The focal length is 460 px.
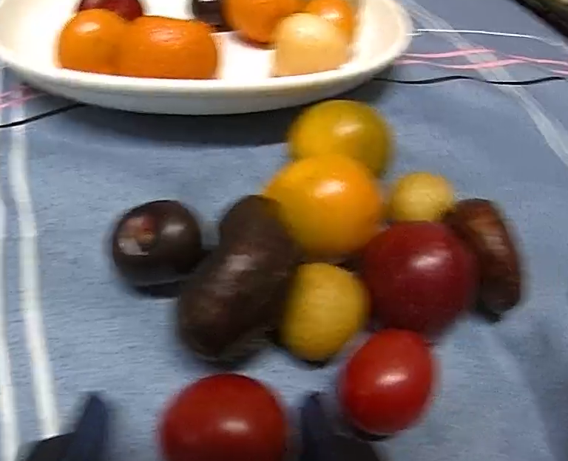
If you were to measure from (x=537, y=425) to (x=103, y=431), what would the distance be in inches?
5.56

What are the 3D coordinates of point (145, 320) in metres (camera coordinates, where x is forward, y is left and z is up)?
(0.135, 0.043, -0.028)

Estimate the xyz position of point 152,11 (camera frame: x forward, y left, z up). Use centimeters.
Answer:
(27.8, 8.3, 15.4)

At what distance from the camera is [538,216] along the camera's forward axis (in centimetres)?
20.0

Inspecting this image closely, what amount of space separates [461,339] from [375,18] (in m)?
0.218

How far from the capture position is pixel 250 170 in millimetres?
188

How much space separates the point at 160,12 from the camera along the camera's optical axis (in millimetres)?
279

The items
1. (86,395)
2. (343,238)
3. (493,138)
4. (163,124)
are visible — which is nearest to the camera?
(86,395)

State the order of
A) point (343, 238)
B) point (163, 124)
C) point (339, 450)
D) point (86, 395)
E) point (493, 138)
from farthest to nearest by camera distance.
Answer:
1. point (493, 138)
2. point (163, 124)
3. point (343, 238)
4. point (86, 395)
5. point (339, 450)

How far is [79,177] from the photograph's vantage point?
17.0cm

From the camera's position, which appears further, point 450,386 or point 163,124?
point 163,124

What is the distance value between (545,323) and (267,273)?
123 mm

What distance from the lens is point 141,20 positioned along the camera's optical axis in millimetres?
176

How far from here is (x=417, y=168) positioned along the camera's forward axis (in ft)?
0.672

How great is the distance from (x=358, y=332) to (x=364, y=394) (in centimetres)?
2.4

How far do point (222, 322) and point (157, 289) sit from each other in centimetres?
4.5

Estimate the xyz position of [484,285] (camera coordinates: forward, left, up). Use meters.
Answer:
(0.139, -0.067, -0.016)

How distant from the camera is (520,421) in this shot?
130 mm

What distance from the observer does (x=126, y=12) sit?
0.678ft

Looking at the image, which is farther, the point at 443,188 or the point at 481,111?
the point at 481,111

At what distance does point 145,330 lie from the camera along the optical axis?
0.133 meters

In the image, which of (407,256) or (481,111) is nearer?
(407,256)

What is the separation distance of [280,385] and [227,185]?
0.278 ft
